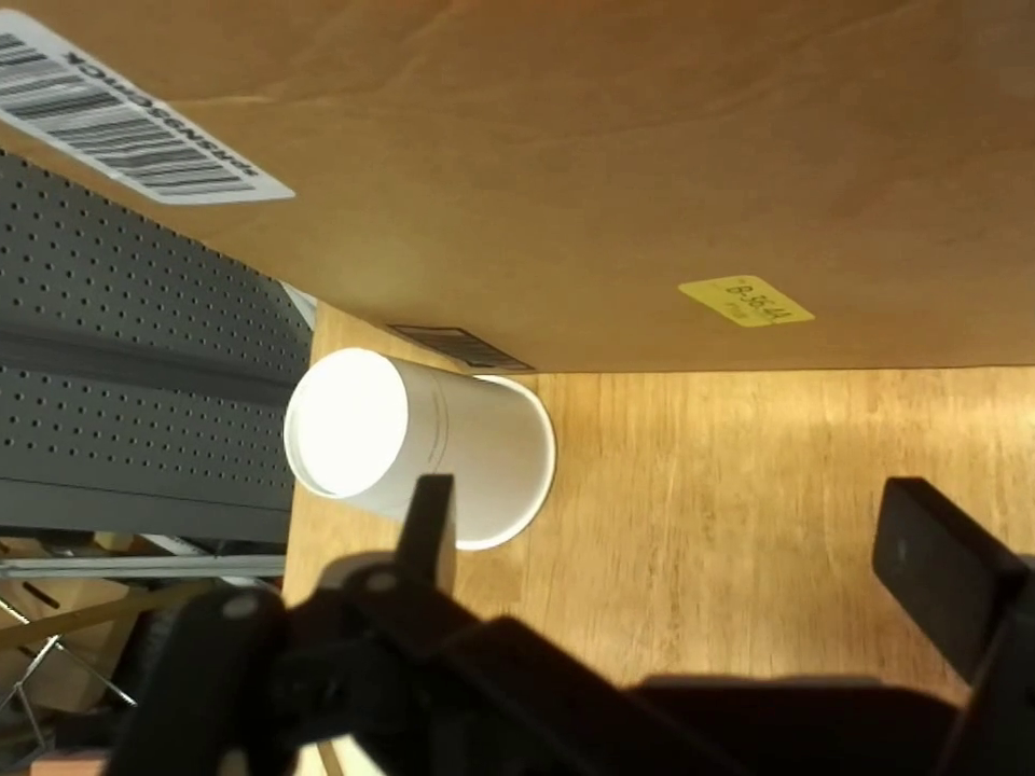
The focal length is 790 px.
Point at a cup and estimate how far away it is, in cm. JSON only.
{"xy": [389, 421], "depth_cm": 29.6}
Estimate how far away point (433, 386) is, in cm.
31.8
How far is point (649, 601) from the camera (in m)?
0.35
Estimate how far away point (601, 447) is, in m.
0.37
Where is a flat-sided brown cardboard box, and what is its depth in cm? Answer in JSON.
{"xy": [547, 157], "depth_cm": 16.8}
